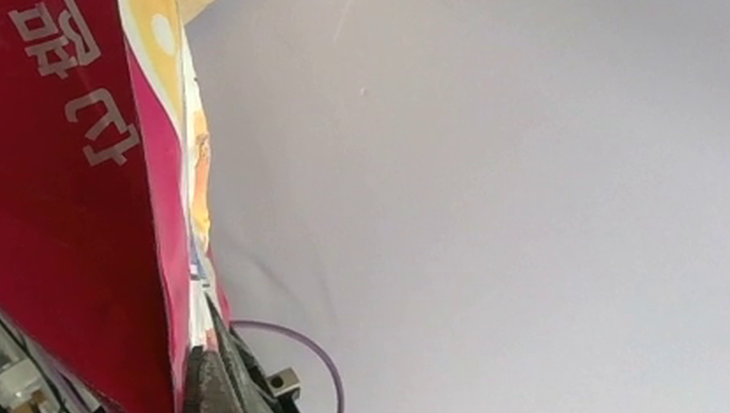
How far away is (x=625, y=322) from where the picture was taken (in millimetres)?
781

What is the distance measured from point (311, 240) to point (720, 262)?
1.264 ft

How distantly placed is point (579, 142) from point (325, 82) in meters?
0.255

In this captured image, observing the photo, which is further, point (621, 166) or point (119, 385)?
point (621, 166)

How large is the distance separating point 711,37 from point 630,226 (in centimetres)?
18.5

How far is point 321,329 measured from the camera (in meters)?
0.820

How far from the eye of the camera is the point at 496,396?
80.0 cm

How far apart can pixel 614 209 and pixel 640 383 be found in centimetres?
17.0

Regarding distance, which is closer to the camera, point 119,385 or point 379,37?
point 119,385

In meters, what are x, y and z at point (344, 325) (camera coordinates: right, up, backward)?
(-0.025, -0.127, -0.816)

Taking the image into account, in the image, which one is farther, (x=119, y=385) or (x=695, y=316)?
(x=695, y=316)

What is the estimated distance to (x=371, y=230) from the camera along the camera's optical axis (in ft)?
2.651

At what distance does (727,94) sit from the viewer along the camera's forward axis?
0.760 m

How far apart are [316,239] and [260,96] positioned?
6.52 inches

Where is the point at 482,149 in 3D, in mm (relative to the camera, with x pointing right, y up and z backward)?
(111, 57, -790)

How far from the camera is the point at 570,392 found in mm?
790

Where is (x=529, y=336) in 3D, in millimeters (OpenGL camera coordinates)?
(159, -129, -793)

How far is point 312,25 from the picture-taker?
2.637ft

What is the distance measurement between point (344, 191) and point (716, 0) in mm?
381

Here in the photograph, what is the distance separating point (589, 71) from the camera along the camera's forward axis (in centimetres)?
77.3

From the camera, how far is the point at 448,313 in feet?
2.632
